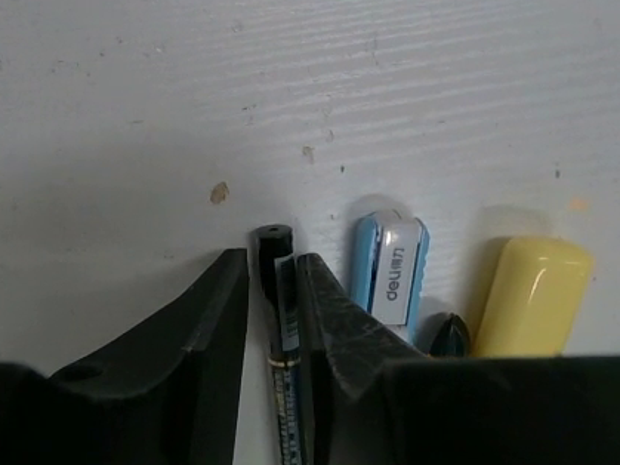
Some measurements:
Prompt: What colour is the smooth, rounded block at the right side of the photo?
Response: The rounded block is yellow.

Prompt: How far away does the spot at (389, 265) sit from the point where this was shot (cm)?
Response: The camera sees the spot at (389, 265) at a depth of 15.1 cm.

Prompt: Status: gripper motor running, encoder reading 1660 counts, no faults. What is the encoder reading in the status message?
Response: The encoder reading is 1660 counts.

Prompt: How distant is point (89, 242) from the thin dark grey pen at (289, 354) (cm)?
Response: Point (89, 242) lies at a distance from the thin dark grey pen at (289, 354) of about 5.9 cm.

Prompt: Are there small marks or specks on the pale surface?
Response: Yes, there are several.

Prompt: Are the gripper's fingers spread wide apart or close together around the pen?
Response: The gripper's fingers are close together, with the pen between them.

Prompt: How far is the spot at (531, 295) located from the spot at (389, 265) (cm)?
Response: The distance separating the spot at (531, 295) and the spot at (389, 265) is roughly 3.8 cm.

